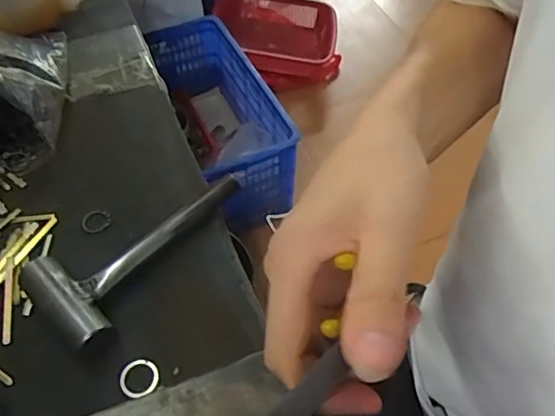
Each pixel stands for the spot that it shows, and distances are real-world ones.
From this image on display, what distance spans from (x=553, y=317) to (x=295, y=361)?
0.147 metres

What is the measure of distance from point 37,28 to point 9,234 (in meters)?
0.246

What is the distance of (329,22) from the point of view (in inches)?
72.33

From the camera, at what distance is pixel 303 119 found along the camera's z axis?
64.79 inches

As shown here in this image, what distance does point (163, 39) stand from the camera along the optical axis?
1.381 meters

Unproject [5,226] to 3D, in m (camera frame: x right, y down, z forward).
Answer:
(-0.217, 0.015, 0.441)

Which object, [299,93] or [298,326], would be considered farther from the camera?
[299,93]

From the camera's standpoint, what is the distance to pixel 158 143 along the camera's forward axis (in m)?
0.506

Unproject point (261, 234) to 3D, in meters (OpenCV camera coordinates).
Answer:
(-0.037, 0.062, 1.266)

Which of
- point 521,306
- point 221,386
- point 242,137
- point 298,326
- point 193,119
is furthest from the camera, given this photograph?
point 193,119

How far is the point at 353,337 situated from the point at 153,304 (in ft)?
0.690

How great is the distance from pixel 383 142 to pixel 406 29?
204.9 cm

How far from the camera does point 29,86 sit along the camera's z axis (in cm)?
46.4

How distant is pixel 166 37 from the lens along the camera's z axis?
1383mm

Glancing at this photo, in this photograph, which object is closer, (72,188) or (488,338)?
(488,338)

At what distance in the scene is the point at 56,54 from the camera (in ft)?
1.787

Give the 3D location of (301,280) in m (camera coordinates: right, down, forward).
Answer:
(0.010, 0.032, 0.243)

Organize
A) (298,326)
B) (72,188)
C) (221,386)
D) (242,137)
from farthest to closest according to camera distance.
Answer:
(242,137) > (72,188) > (221,386) > (298,326)

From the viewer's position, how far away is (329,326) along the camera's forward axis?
9.75 inches

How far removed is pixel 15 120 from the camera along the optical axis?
19.49 inches

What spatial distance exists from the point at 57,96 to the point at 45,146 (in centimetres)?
4.8

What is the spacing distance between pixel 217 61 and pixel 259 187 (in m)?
0.433

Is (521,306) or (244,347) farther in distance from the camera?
(244,347)
